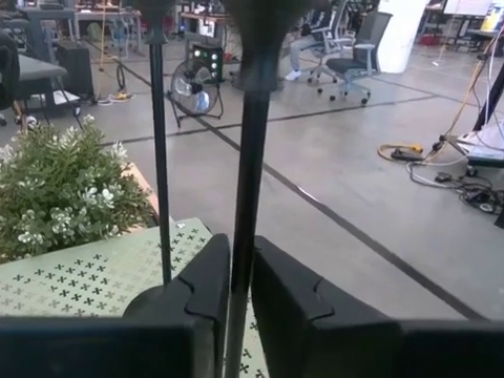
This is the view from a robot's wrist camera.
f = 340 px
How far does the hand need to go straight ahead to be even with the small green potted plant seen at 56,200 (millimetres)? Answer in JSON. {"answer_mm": 205}
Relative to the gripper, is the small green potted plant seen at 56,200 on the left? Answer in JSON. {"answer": true}
